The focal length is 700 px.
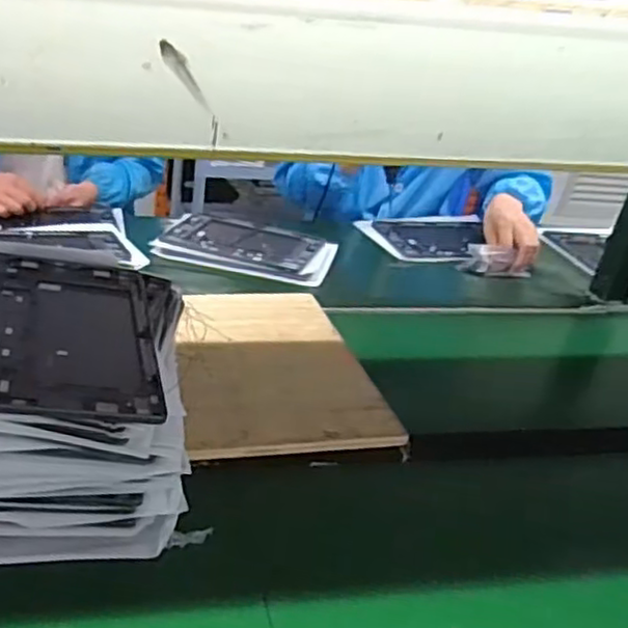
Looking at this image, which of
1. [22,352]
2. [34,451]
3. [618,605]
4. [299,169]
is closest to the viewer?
[34,451]

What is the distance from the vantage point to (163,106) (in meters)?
0.235

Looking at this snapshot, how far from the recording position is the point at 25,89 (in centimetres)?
21.8

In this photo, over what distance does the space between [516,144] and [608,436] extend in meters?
0.655

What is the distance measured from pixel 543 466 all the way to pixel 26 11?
0.782 m

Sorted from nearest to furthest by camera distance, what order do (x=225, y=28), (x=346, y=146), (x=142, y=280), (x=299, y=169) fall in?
(x=225, y=28), (x=346, y=146), (x=142, y=280), (x=299, y=169)

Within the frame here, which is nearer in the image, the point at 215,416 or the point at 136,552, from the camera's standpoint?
the point at 136,552

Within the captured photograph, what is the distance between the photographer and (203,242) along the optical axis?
3.902ft

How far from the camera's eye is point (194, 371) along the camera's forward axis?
2.440 feet

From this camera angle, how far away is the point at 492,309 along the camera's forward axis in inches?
50.94

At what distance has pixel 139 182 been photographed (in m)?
1.420

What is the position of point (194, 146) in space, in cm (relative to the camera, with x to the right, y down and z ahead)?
(-4.2, -5.8, 24.5)

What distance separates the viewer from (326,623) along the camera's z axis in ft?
1.855

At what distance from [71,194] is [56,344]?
2.522 feet

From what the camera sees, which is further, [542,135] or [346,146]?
[542,135]

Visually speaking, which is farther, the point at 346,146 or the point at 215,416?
the point at 215,416

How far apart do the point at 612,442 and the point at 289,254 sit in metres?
0.561

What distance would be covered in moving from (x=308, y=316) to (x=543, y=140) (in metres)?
0.713

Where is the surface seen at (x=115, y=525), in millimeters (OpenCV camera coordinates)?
(-172, 184, 581)

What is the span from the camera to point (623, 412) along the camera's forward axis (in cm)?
129.1

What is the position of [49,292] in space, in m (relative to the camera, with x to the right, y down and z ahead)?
(-0.253, -0.021, 0.644)

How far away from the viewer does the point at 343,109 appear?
0.254 m

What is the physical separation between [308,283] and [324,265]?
0.241 feet
